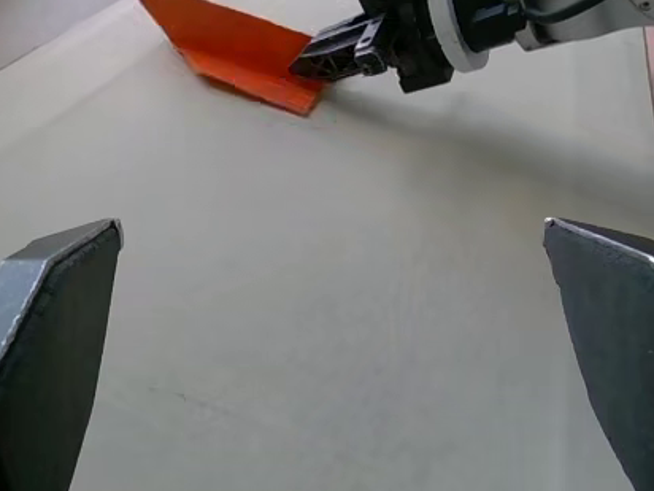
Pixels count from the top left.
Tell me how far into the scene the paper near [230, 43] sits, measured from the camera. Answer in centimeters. 39 centimeters
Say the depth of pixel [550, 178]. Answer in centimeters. 37 centimeters
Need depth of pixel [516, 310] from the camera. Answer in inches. 11 inches
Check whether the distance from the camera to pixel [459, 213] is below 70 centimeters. Yes
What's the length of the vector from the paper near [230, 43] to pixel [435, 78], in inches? 5 inches
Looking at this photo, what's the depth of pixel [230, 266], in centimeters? 28 centimeters
